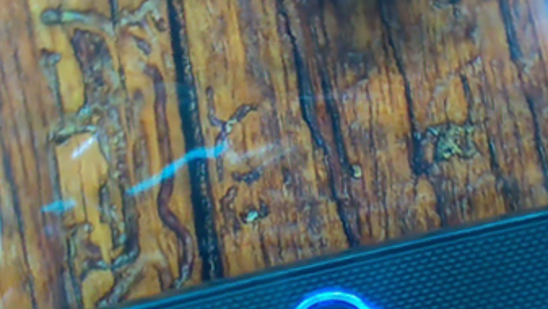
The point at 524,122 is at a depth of 32 centimetres.
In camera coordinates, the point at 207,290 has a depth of 27 centimetres.
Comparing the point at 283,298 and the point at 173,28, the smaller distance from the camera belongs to the point at 283,298.
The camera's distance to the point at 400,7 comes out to 32 centimetres.
